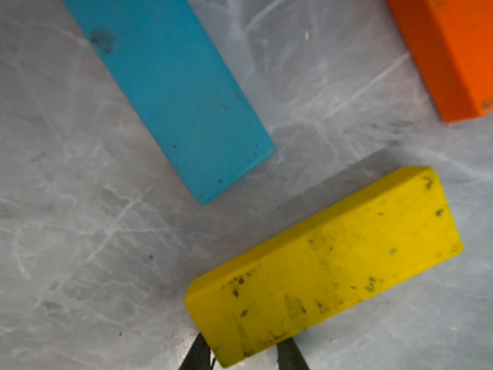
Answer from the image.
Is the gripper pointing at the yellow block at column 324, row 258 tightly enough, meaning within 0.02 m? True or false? False
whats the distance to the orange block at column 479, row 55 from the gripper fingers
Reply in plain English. Measured at the fingertips, my distance to the orange block at column 479, row 55 is 0.117 m.
